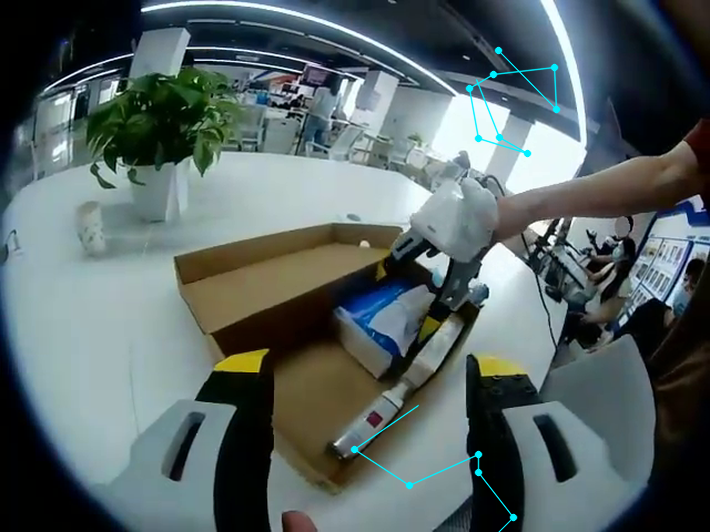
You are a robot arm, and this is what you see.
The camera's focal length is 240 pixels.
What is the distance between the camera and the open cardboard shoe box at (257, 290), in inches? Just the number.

9.2

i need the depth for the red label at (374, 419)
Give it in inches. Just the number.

7.6

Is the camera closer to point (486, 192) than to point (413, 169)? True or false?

True

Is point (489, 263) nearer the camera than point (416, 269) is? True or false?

False

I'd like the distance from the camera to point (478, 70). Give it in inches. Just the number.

129.4

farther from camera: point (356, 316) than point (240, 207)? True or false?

False

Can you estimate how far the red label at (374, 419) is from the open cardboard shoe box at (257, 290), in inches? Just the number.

7.1

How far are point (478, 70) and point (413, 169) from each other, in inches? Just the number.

114.2

